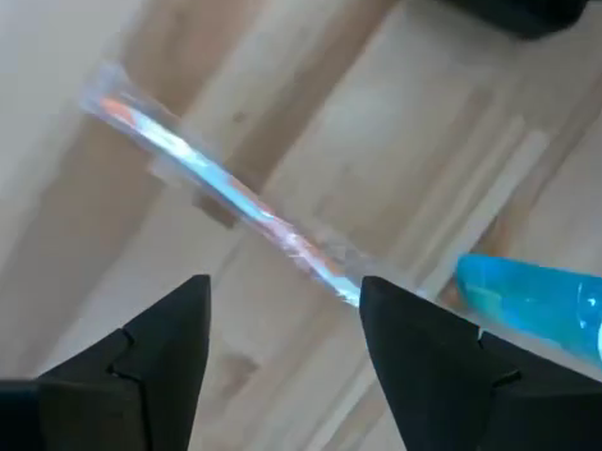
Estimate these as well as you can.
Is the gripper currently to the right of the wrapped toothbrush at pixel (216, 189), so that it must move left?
Yes.
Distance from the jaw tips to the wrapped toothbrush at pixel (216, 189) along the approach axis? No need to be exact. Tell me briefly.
Roughly 7 cm.
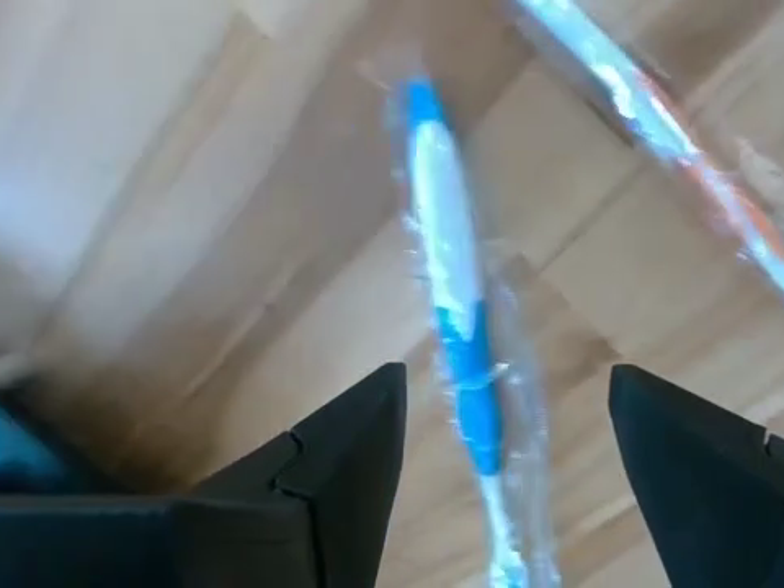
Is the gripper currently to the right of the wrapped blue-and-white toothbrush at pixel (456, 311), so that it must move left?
Yes.
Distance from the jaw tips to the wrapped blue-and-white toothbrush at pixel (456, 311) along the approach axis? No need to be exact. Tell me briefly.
Roughly 4 cm.
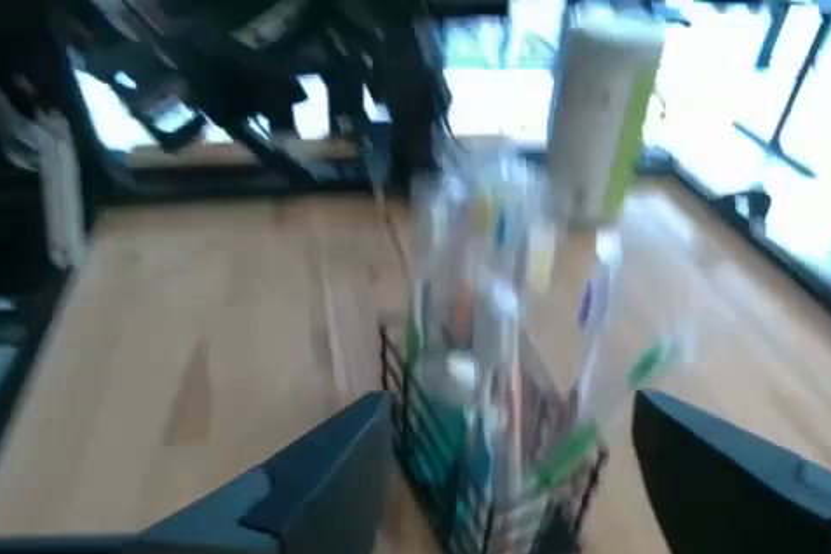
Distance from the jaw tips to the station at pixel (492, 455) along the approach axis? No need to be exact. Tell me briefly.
Roughly 13 cm.
